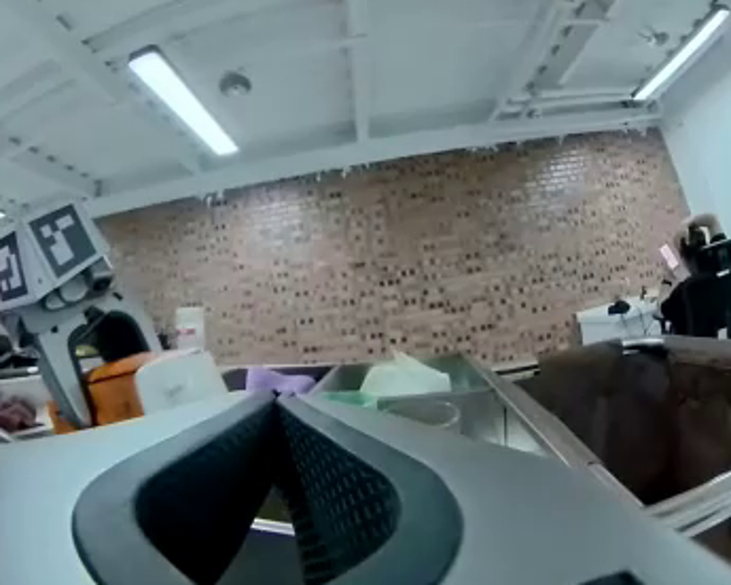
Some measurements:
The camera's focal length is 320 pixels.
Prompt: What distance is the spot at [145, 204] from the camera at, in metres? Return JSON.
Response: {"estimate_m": 3.84}

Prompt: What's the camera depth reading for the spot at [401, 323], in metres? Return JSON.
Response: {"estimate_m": 3.87}

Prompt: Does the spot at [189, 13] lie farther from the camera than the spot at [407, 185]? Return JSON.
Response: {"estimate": false}

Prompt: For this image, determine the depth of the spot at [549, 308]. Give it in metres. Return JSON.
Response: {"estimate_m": 3.96}

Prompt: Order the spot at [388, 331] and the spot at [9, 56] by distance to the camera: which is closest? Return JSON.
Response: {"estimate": "spot at [9, 56]"}

